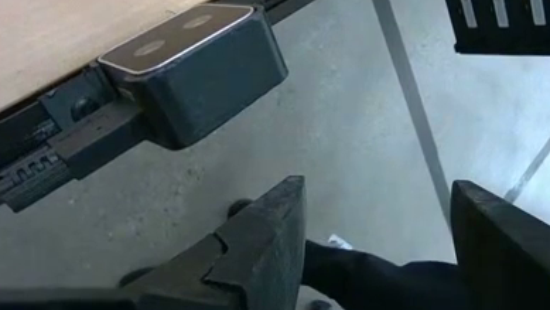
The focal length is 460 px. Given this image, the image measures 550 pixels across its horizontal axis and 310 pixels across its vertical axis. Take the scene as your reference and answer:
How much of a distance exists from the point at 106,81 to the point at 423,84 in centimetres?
152.6

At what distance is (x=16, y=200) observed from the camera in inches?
5.02

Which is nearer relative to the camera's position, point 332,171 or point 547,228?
point 547,228

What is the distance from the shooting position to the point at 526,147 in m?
2.067

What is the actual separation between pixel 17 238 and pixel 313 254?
0.637m

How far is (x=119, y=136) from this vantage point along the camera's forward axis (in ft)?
0.452

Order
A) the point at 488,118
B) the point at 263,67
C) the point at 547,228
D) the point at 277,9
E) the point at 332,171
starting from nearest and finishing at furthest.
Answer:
the point at 547,228, the point at 263,67, the point at 277,9, the point at 332,171, the point at 488,118

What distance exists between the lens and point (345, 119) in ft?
4.523

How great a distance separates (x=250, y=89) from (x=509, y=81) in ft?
6.731

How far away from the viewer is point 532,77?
6.549 feet

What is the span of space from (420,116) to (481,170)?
1.666 ft

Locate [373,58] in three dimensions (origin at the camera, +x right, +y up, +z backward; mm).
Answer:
(312, 303, -1400)

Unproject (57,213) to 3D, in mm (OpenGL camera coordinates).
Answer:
(-428, -113, -994)

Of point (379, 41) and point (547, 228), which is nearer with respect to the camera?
point (547, 228)

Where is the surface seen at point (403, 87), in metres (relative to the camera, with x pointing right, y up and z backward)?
(0.436, 0.229, -1.498)

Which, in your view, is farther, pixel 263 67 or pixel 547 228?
pixel 263 67

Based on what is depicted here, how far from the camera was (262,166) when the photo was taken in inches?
48.85

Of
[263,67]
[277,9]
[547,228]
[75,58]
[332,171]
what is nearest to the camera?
[547,228]

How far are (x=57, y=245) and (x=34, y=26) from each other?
3.096 ft

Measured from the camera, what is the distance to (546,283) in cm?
6.2

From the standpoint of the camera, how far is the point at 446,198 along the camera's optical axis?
1.749m

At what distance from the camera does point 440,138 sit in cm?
165.9

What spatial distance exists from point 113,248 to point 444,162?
47.02 inches
